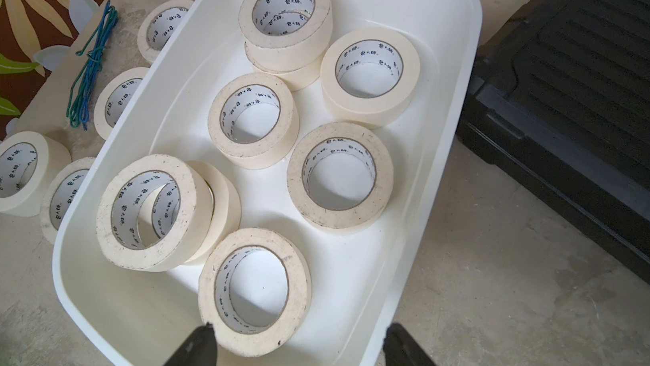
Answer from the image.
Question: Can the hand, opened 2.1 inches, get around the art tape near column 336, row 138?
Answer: no

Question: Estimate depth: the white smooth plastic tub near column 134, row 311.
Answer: Around 28.5 centimetres.

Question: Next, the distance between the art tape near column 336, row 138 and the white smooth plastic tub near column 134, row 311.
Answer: Best guess: 28.0 centimetres.

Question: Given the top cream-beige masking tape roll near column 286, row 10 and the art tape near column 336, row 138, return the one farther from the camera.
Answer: The top cream-beige masking tape roll is further away.

